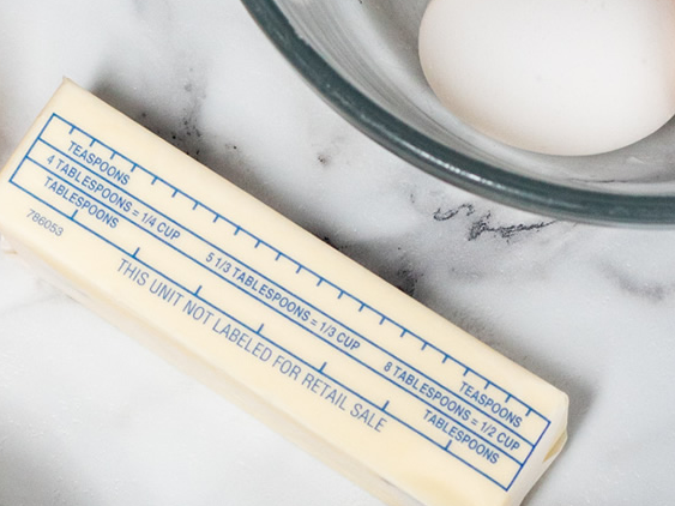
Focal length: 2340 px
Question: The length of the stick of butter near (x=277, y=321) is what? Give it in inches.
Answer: Around 4.9 in, longest side.

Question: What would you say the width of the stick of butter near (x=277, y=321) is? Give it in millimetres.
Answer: Maybe 36 mm.

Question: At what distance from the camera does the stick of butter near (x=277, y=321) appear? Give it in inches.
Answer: It's 18.8 in away.

